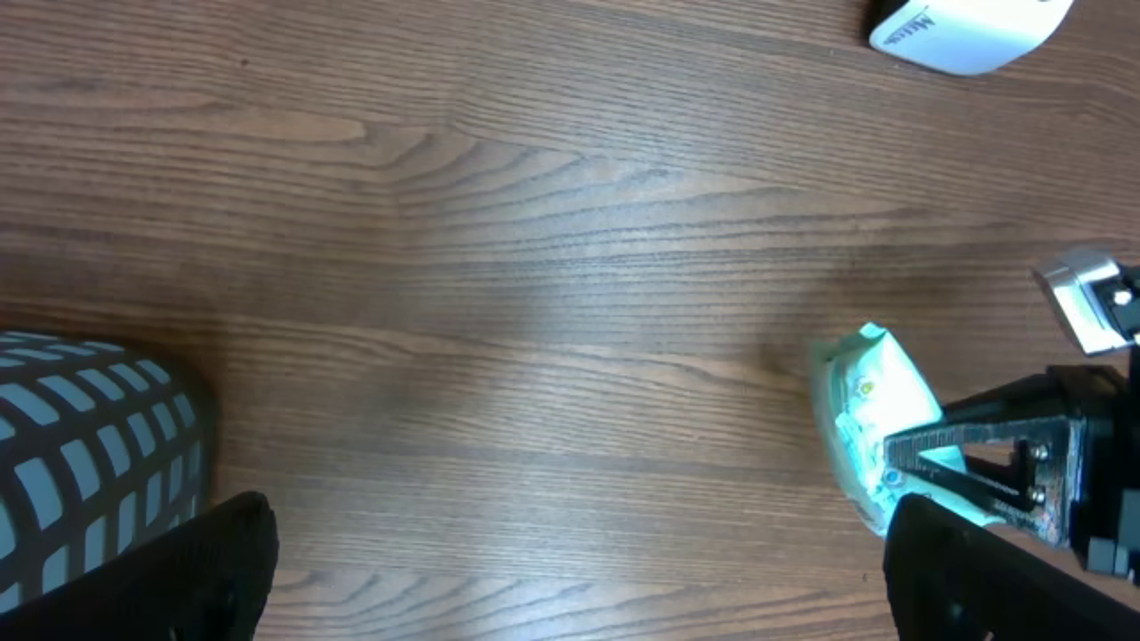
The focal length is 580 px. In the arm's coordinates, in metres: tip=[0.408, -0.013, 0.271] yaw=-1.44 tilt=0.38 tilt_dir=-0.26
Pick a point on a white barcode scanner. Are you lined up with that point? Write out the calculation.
White barcode scanner: pixel (959, 36)
Going straight down, the gripper lands at: (505, 328)
Offset right in the picture ≈ 0.266 m
Offset up in the picture ≈ 0.180 m
Picture right, in the arm's axes = (cos(yaw), sin(yaw)) = (cos(-1.44), sin(-1.44)) = (0.130, -0.991)
Picture up, in the arm's axes = (-sin(yaw), cos(yaw)) = (0.991, 0.130)
Move = offset right * picture right + offset up * picture up = 0.266 * (0.130, -0.991) + 0.180 * (0.991, 0.130) = (0.213, -0.240) m
Goal = tip + move = (0.408, -0.013) + (0.213, -0.240) = (0.621, -0.253) m
Distance to move = sqrt(0.213^2 + (-0.240)^2) = 0.321 m
Lined up (within 0.02 m)? 0.321 >= 0.02, so no
